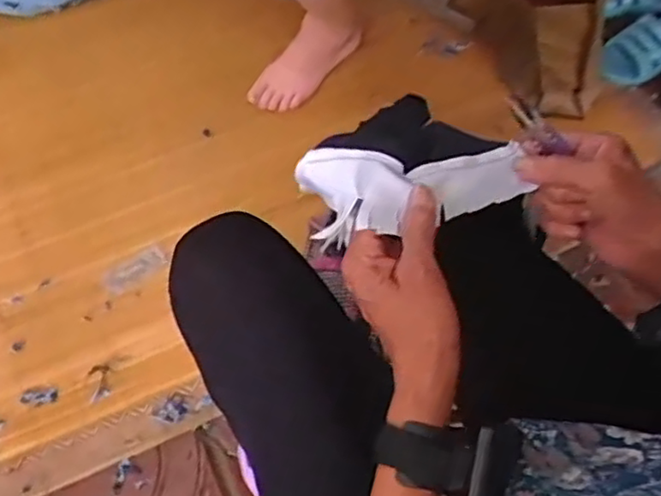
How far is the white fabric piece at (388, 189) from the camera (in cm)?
45.7
